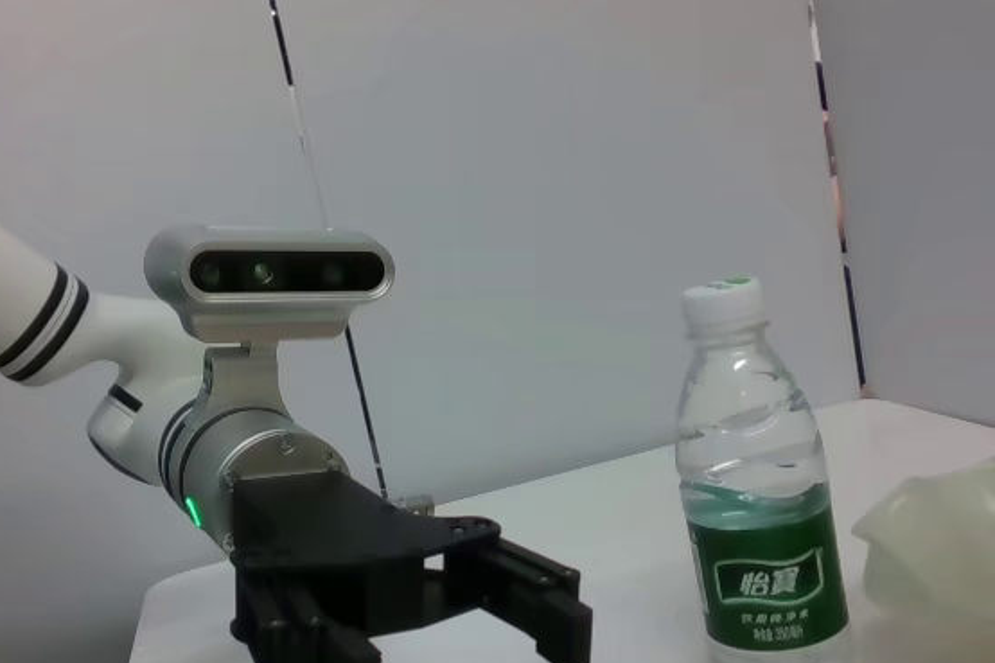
Input: Please compute the straight-line distance between the bottle cap at (726, 306) and the green label at (769, 583).
Output: 11.4 cm
Input: Find the distance between the bottle cap at (726, 306) and the camera.
Output: 43.9 cm
Input: How wide do my fingers need to spread to hold the bottle cap at (726, 306)?
Output: 3.1 cm
Input: Let me know whether the green label at (769, 583) exceeds 10 cm in width.
Output: Nope
